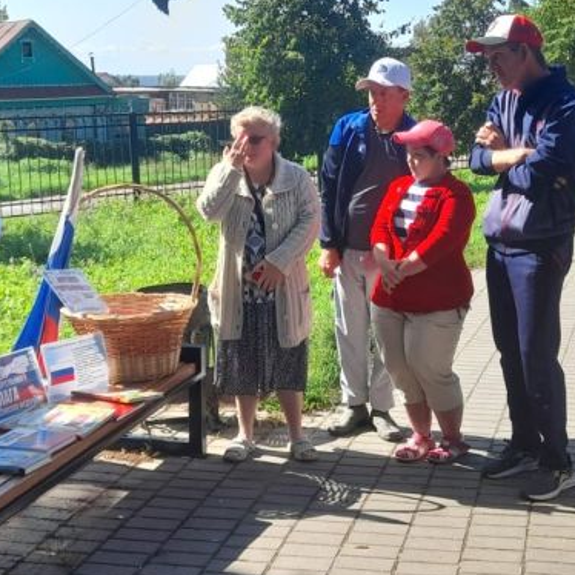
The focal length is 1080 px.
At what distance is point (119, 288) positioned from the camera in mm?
10212

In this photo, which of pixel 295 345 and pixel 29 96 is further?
pixel 29 96

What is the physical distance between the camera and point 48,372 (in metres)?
4.67

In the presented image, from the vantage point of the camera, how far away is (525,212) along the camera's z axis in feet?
14.9

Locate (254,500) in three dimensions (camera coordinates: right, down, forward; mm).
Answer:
(-143, 936, 4820)

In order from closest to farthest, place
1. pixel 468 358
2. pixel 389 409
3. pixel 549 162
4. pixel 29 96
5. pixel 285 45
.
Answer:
pixel 549 162, pixel 389 409, pixel 468 358, pixel 285 45, pixel 29 96

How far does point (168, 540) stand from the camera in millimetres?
4410

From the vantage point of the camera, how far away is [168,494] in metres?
4.93

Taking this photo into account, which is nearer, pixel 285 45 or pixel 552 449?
pixel 552 449

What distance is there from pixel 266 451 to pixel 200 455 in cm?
34

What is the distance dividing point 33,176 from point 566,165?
17.5 metres

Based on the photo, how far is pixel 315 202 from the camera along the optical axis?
17.1 ft

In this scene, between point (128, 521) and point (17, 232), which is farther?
point (17, 232)

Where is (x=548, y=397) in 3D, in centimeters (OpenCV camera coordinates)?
(114, 48, 470)

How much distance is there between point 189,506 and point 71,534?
0.54 meters

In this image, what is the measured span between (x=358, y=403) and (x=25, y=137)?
16523mm

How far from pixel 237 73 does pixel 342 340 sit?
1453 cm

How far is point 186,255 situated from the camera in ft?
39.8

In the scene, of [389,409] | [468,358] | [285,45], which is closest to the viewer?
[389,409]

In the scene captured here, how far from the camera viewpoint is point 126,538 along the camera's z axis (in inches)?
175

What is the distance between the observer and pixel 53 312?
203 inches

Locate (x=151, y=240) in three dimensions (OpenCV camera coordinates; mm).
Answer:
(-1685, -587, 13502)

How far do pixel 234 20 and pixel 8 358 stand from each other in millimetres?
15306
